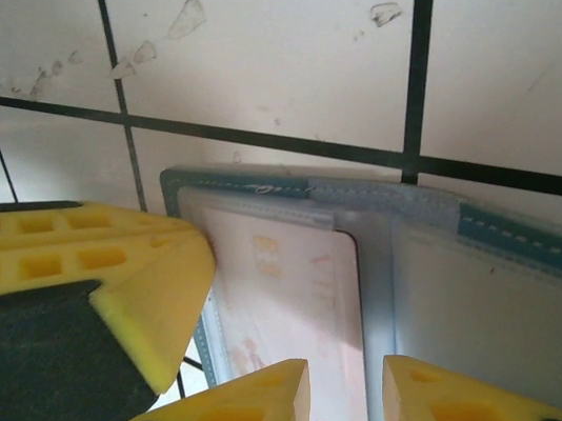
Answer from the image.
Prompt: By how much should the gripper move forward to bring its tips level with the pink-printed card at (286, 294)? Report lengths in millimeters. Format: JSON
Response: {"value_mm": 29}

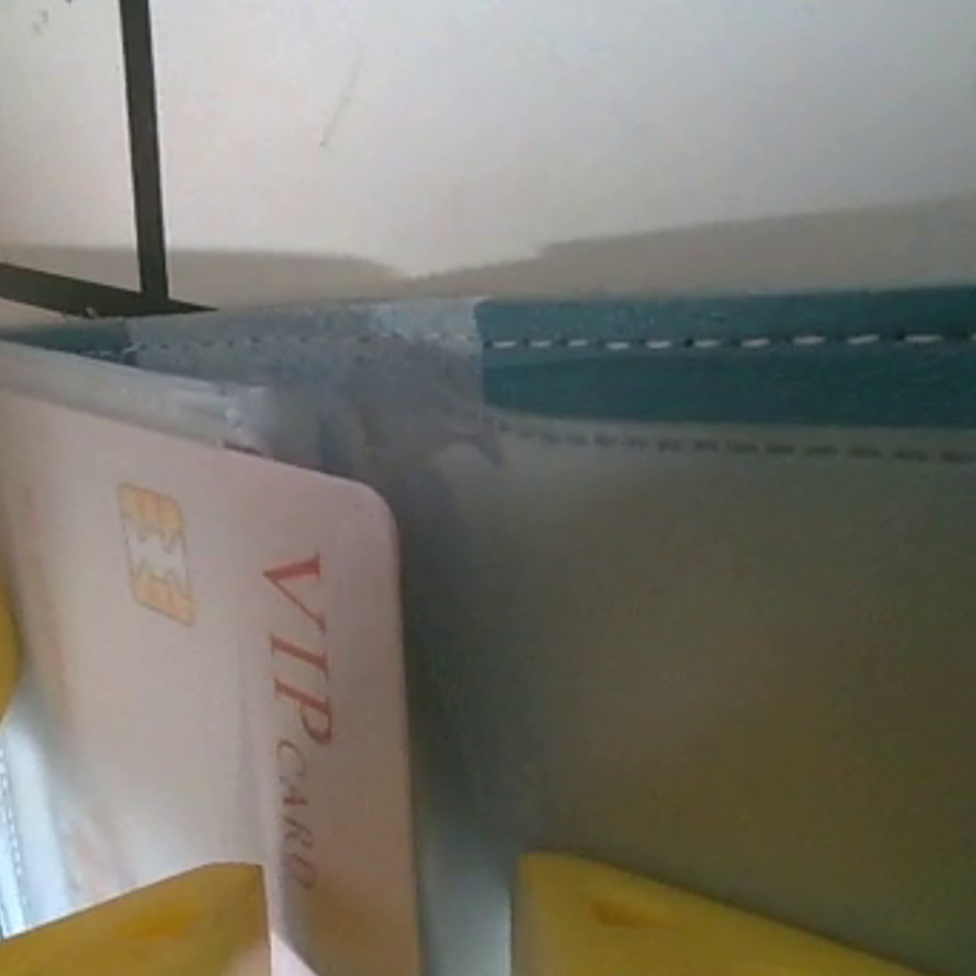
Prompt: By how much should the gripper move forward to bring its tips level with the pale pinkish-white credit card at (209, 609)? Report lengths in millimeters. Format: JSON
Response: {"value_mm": 13}

